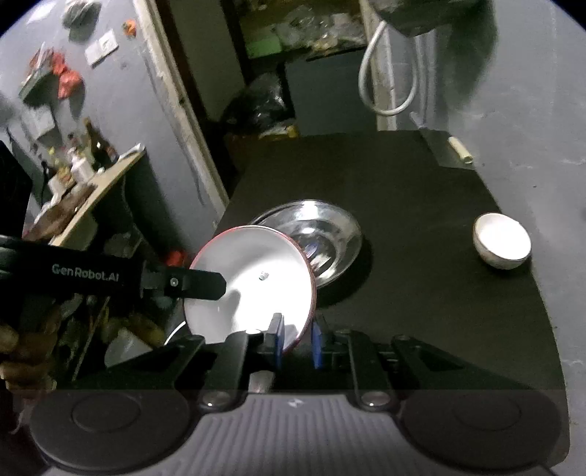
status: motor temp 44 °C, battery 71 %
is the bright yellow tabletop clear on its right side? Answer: The tabletop is dark, not yellow.
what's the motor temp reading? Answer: The motor temp is 44 °C.
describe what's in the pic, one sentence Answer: A black gripper is at a white dish with a pinkish rim over a dark table that also has a shiny metal bowl and a small white round container, with string lights and cluttered shelves around it.
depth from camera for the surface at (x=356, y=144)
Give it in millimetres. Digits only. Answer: 577
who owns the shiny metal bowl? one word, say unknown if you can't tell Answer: Unknown
